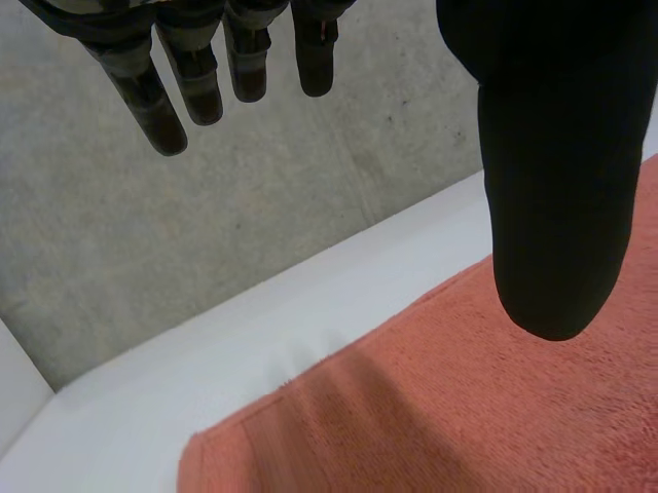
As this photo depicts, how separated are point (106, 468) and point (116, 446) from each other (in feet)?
0.092

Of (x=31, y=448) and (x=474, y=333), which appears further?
(x=31, y=448)

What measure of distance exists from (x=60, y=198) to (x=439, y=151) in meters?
0.609

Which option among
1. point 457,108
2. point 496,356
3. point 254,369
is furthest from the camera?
point 457,108

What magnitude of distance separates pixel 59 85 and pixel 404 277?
54.1cm

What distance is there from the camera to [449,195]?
0.667 metres

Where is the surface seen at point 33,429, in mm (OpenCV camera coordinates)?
(-358, 218, 483)

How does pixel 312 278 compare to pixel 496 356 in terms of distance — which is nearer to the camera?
pixel 496 356

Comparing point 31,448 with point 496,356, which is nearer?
point 496,356

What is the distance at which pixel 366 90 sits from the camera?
66.8cm

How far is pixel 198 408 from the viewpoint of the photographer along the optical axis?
346mm

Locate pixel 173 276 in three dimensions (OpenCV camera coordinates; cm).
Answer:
(-24.6, 4.2, 63.2)

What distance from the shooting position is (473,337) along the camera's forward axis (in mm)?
277

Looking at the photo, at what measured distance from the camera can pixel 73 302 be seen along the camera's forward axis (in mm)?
601

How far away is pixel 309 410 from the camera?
0.906ft

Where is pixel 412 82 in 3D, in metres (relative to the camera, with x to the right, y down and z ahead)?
(0.141, -0.286, 0.686)

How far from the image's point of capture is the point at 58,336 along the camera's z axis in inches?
23.69

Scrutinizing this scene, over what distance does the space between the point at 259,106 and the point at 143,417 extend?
46.2 cm

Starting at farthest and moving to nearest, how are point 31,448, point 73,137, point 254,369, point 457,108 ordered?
point 457,108, point 73,137, point 31,448, point 254,369

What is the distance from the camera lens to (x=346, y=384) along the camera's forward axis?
0.287 metres

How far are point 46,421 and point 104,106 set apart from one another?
1.399ft

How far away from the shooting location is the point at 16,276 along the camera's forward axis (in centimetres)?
57.7

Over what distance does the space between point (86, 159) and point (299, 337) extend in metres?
0.429
